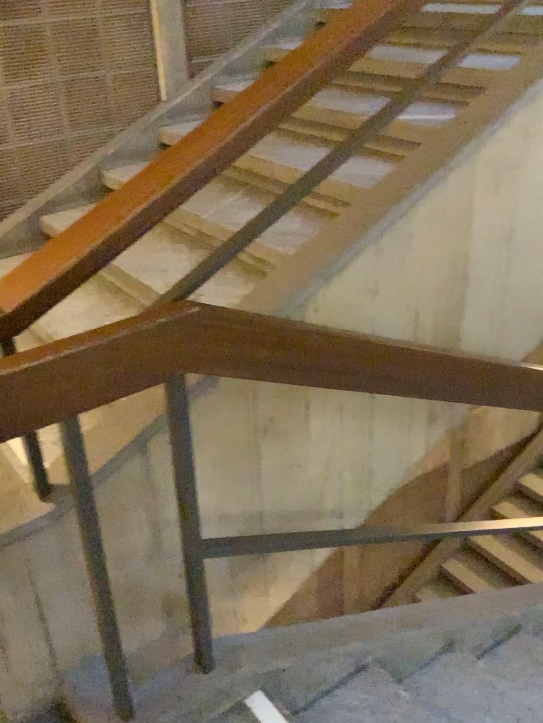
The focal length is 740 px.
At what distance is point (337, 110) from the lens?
9.93 feet

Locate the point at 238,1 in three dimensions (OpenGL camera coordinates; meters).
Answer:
(-0.17, 1.83, -3.76)

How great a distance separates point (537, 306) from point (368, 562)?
0.91 metres

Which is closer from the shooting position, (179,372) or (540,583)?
(179,372)

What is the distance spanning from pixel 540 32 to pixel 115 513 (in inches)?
82.6

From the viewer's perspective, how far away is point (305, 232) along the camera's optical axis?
2.61m

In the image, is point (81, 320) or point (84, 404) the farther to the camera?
point (81, 320)

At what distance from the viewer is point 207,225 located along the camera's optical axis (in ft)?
9.66

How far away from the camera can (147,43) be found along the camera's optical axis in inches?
139

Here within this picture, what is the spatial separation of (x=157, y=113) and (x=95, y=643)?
254 centimetres

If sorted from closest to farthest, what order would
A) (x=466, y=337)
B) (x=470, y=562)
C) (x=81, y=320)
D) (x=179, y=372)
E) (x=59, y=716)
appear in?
(x=179, y=372) → (x=59, y=716) → (x=466, y=337) → (x=470, y=562) → (x=81, y=320)

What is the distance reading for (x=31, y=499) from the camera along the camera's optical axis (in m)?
1.47

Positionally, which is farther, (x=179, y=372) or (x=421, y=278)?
(x=421, y=278)

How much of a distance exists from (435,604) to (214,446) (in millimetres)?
923

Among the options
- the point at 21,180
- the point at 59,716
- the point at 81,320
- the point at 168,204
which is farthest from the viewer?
the point at 21,180

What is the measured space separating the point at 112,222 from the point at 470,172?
3.05 feet

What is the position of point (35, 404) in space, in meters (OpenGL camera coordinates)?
(-0.36, -0.06, -1.12)

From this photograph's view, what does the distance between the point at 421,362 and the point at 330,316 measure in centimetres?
23

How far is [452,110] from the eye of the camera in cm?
263

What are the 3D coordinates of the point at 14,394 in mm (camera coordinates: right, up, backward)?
(-377, -48, -1085)

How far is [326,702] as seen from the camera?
178 centimetres

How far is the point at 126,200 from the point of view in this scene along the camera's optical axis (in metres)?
1.33

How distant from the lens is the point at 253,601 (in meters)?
1.90
